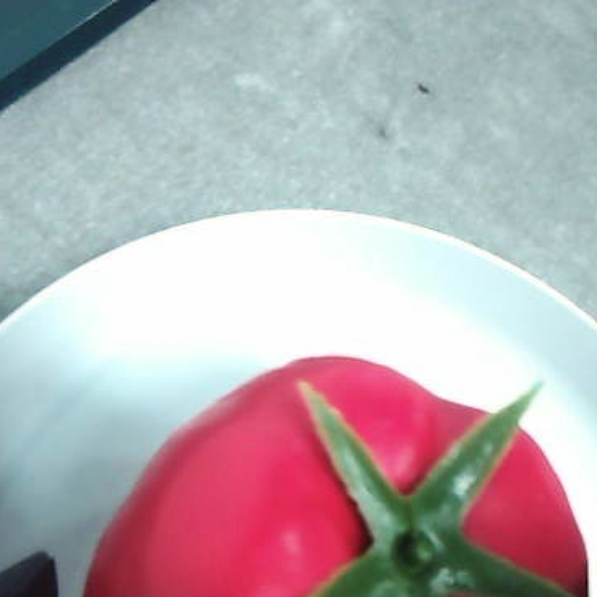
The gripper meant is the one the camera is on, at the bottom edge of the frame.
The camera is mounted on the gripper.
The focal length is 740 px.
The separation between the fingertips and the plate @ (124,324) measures 8 centimetres.
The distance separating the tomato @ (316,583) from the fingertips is 3 centimetres.
